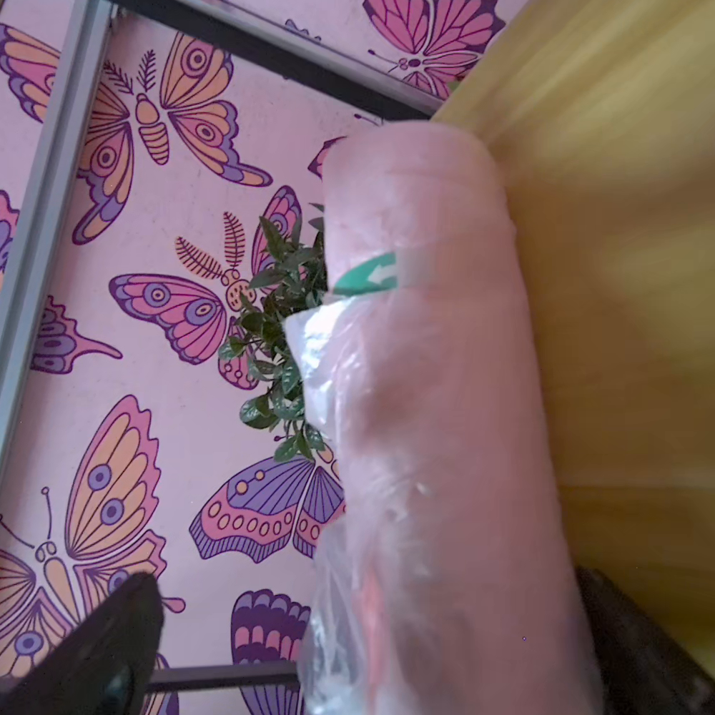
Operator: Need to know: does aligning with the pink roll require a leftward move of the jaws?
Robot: No
